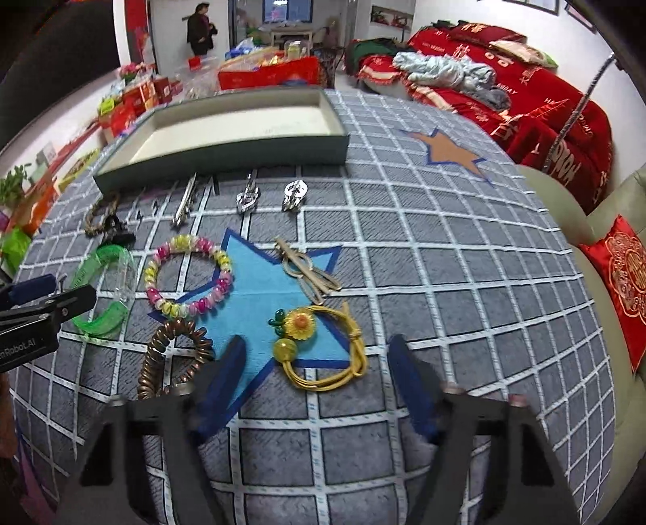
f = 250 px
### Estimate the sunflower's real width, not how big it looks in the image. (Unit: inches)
0.7 inches.

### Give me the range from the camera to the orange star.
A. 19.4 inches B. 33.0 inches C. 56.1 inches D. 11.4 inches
D. 11.4 inches

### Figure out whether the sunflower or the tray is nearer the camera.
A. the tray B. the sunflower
B. the sunflower

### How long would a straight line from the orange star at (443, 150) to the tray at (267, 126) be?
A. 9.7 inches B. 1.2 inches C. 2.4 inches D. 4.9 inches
A. 9.7 inches

